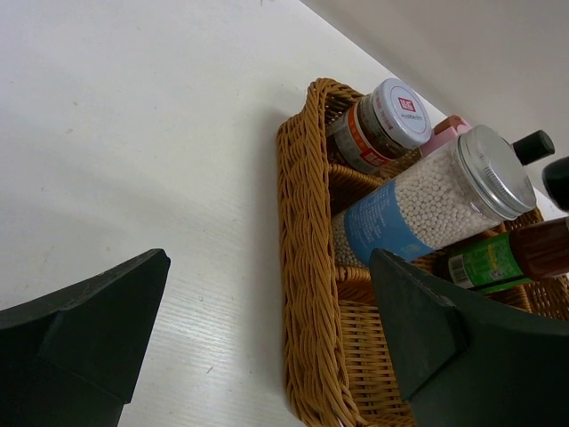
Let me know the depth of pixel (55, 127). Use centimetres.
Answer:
I'd say 22.9 cm.
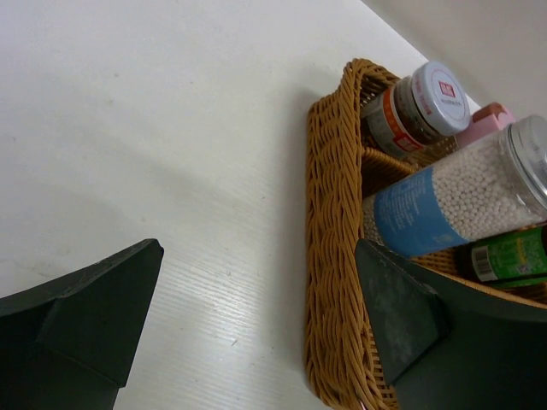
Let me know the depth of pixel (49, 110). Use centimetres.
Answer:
I'd say 20.7 cm.
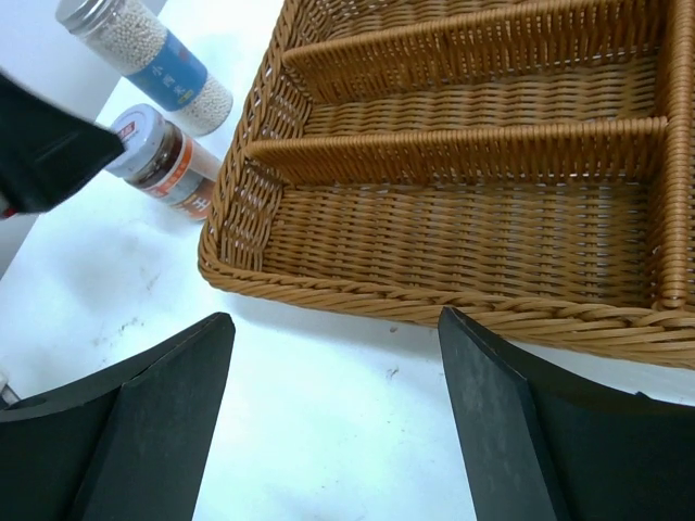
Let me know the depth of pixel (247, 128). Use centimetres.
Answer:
I'd say 31.8 cm.
